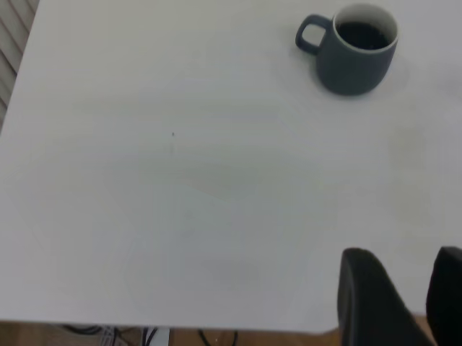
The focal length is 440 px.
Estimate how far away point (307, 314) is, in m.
0.482
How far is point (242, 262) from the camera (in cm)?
50.3
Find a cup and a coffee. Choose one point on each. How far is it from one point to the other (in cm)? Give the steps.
Cup: at (355, 52), depth ≈ 52.4 cm
Coffee: at (362, 35), depth ≈ 58.2 cm
Difference in the image plane ≈ 4.5 cm
Depth difference = 58.2 − 52.4 = 5.8 cm
Distance = √(difference in the image plane² + depth difference²) = √(4.5² + 5.8²) = 7.3 cm
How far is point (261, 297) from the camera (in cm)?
48.8
